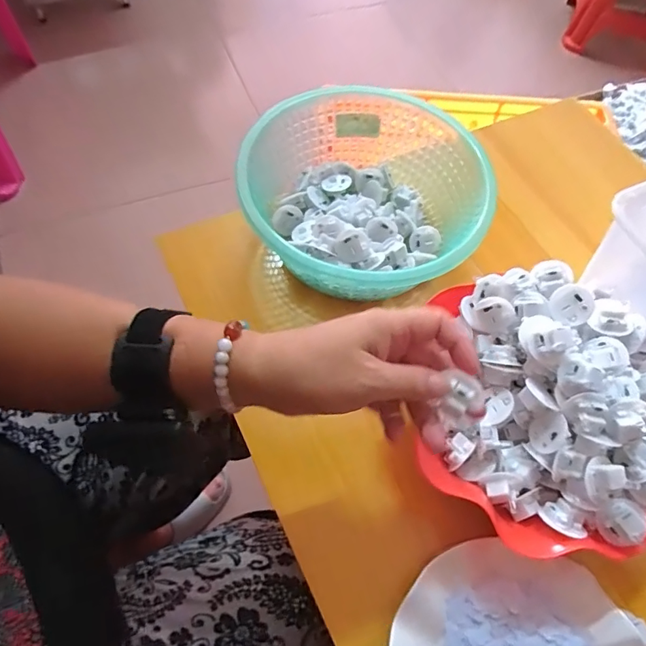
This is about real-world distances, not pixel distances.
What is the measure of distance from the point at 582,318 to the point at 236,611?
0.367m

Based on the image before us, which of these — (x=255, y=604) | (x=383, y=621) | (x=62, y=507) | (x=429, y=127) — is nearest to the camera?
(x=383, y=621)

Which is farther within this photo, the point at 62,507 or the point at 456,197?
the point at 456,197

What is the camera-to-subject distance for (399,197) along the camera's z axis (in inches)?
20.79

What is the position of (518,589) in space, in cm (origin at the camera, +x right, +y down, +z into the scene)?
(14.9, 20.3, 36.0)

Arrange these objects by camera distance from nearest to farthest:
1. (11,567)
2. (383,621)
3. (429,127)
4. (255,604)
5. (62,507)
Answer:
(11,567) < (383,621) < (255,604) < (62,507) < (429,127)

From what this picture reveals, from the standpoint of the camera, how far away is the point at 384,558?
374 millimetres

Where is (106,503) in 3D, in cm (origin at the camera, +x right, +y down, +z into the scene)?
(-21.0, 17.5, 46.0)

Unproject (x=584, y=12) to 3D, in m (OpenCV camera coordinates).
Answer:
(0.847, -1.008, 1.534)

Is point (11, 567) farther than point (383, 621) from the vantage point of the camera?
No

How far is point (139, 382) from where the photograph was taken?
11.27 inches

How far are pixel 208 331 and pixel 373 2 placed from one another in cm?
226.9

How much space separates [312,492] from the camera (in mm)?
403

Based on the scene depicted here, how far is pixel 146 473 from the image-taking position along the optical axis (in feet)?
1.534

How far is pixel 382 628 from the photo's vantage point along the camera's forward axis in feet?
1.148

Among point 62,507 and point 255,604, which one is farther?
point 62,507

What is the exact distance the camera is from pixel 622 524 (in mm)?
329

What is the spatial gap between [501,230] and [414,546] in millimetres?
571

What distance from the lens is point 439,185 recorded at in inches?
21.02

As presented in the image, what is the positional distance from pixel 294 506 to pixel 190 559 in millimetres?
128

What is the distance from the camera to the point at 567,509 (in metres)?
0.337

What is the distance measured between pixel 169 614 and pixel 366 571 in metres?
0.175

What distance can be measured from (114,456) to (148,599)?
0.430ft
